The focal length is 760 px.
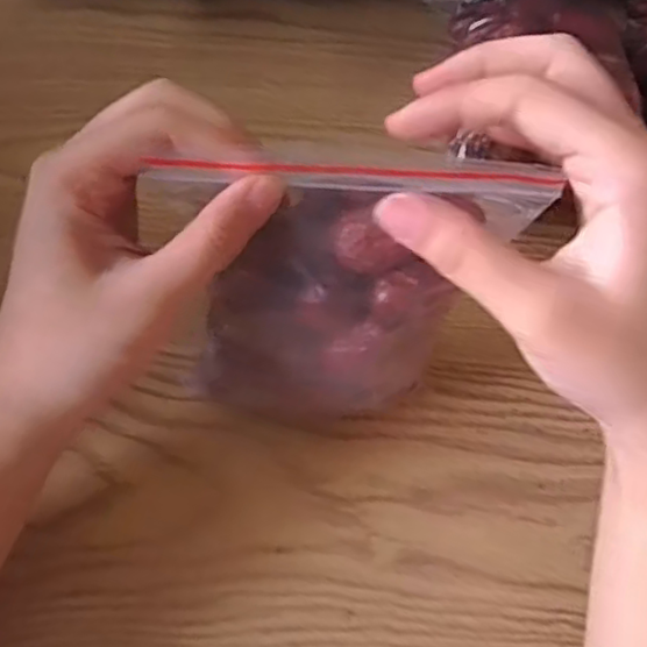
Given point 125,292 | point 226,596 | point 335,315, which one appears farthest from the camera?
point 226,596

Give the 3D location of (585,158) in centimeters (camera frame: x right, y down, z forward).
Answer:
(7.8, -5.0, 22.7)

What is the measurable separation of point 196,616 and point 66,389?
149mm

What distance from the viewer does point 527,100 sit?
0.230 metres

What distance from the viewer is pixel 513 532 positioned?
0.372 metres

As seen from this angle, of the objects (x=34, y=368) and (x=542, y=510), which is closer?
(x=34, y=368)

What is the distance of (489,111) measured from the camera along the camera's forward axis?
0.234 metres

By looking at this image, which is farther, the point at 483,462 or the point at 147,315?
the point at 483,462

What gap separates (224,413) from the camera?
15.14 inches

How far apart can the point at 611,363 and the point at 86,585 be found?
0.247 meters

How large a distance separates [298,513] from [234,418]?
5.4cm

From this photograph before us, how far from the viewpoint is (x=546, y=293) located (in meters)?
0.225

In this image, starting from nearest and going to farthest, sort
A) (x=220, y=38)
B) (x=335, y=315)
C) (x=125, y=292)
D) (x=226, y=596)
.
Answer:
(x=125, y=292) < (x=335, y=315) < (x=226, y=596) < (x=220, y=38)

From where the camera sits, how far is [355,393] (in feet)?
1.075

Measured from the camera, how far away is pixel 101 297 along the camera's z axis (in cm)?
24.0

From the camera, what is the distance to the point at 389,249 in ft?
0.864

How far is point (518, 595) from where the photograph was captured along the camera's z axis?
36.1 cm

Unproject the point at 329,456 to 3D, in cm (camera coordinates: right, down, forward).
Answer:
(0.2, 6.1, 37.7)

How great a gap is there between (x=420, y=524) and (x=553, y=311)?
0.169 m

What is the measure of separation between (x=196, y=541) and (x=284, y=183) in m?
0.190

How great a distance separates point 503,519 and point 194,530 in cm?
14.2

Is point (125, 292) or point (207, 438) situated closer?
point (125, 292)

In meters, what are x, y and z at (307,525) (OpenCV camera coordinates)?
(-0.008, 0.089, 0.367)
